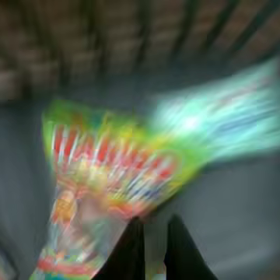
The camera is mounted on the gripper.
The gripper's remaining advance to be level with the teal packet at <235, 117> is 150 mm.
